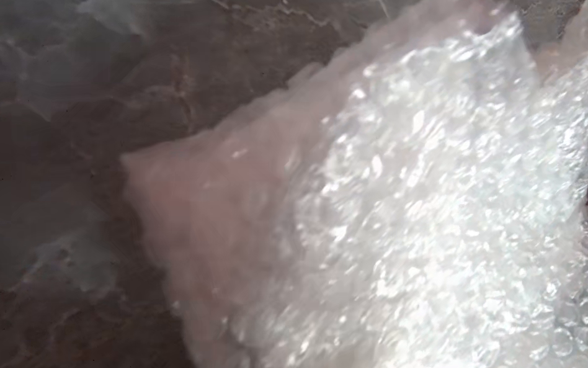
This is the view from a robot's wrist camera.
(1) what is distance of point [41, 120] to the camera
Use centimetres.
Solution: The estimated depth of point [41, 120] from the camera is 11.3 cm.
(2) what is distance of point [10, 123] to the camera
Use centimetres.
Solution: The estimated depth of point [10, 123] from the camera is 11.1 cm.
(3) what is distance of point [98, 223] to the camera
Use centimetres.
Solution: The estimated depth of point [98, 223] from the camera is 11.7 cm.
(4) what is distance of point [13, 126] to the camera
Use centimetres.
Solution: The estimated depth of point [13, 126] from the camera is 11.1 cm.
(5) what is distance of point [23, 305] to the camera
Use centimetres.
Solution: The estimated depth of point [23, 305] from the camera is 11.2 cm.
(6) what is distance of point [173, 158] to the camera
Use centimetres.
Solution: The estimated depth of point [173, 158] from the camera is 12.2 cm.
